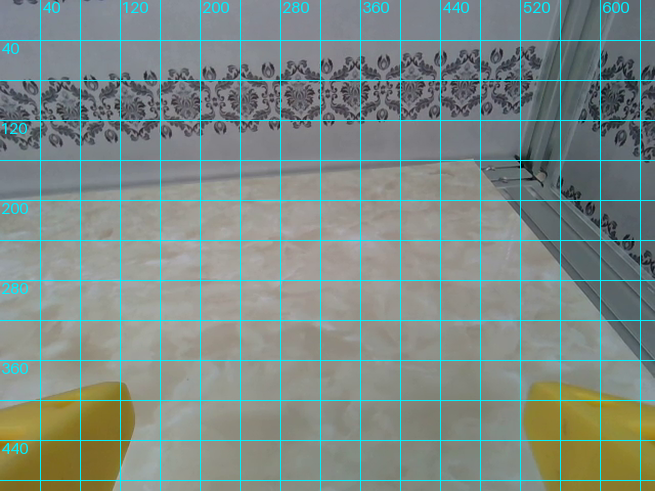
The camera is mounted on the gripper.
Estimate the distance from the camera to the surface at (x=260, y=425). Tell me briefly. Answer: Roughly 22 centimetres from the viewpoint.
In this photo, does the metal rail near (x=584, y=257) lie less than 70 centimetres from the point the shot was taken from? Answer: yes
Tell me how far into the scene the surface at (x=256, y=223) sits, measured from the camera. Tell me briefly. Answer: The depth is 37 centimetres.
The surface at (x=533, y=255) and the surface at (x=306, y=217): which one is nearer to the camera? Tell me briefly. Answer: the surface at (x=533, y=255)
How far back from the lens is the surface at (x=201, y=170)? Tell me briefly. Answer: Close to 45 centimetres.
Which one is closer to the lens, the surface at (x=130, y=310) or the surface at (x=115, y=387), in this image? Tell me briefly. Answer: It looks like the surface at (x=115, y=387) is nearer.
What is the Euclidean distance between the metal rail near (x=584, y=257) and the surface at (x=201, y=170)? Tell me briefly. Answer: About 39 centimetres apart.
